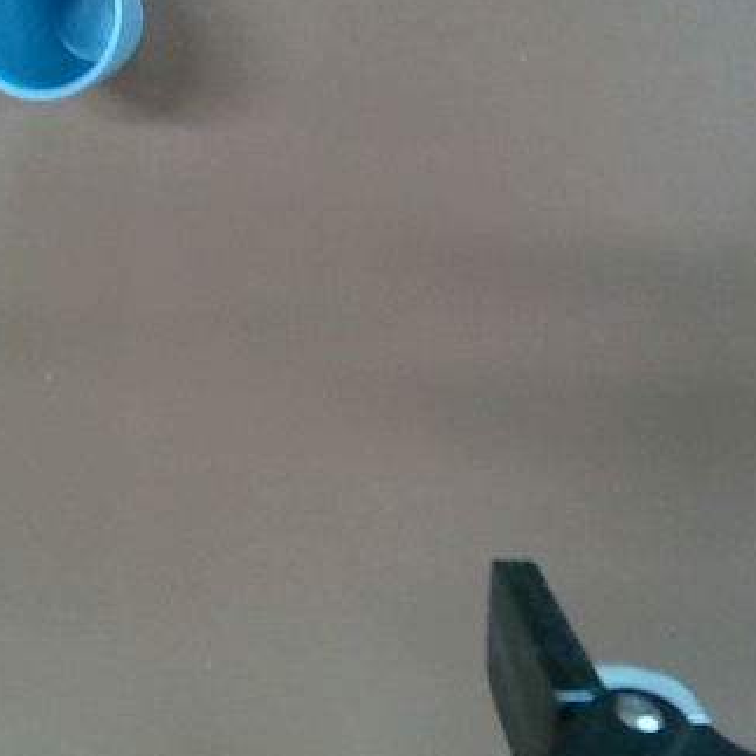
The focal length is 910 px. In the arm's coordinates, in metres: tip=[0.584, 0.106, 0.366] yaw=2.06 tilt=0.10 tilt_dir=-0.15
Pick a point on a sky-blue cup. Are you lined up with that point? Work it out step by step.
Sky-blue cup: pixel (43, 8)
Going straight down, the gripper lands at: (303, 231)
Offset right in the image ≈ -0.139 m
Offset up in the image ≈ 0.127 m
Image right, in the arm's axes = (cos(yaw), sin(yaw)) = (cos(2.06), sin(2.06)) = (-0.470, 0.883)
Image up, in the arm's axes = (-sin(yaw), cos(yaw)) = (-0.883, -0.470)
Move = offset right · image right + offset up · image up = -0.139 · (-0.470, 0.883) + 0.127 · (-0.883, -0.470) = (-0.047, -0.182) m
New position = tip + move = (0.584, 0.106) + (-0.047, -0.182) = (0.537, -0.076) m
Distance to move = √((-0.047)² + (-0.182)²) = 0.188 m
Lined up (within 0.02 m)? 0.188 ≥ 0.02, so no
